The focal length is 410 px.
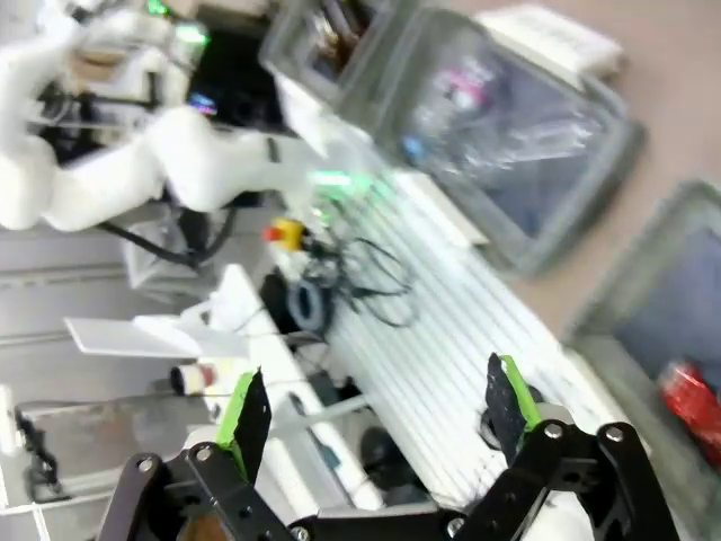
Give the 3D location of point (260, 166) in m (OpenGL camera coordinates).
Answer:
(-0.204, 0.217, -0.757)

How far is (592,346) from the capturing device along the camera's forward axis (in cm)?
38.7

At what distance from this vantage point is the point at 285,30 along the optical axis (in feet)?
2.113

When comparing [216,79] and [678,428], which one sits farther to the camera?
[216,79]

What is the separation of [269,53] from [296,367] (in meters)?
0.668

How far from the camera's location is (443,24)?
43.6cm

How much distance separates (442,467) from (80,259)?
144.22 inches

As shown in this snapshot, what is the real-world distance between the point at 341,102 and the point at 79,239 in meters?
3.805

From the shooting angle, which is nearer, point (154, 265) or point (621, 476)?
point (621, 476)

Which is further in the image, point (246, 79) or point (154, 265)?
point (154, 265)

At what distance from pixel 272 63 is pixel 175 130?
0.213 metres

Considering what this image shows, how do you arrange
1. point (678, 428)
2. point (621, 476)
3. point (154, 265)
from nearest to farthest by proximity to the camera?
point (621, 476)
point (678, 428)
point (154, 265)

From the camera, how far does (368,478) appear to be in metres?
0.769

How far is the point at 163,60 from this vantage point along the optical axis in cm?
160.6

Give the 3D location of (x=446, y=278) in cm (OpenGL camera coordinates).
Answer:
(14.6, -0.2, -72.8)

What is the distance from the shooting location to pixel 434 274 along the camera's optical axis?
29.54 inches

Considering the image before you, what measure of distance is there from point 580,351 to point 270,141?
666mm

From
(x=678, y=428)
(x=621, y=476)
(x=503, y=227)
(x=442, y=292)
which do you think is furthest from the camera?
(x=442, y=292)

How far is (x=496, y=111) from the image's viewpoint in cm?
47.2

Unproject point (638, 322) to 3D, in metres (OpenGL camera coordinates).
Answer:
(0.290, -0.048, -0.367)

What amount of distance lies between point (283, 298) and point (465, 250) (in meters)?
0.815

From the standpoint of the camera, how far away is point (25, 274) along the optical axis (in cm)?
261.7

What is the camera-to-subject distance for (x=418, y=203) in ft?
1.560
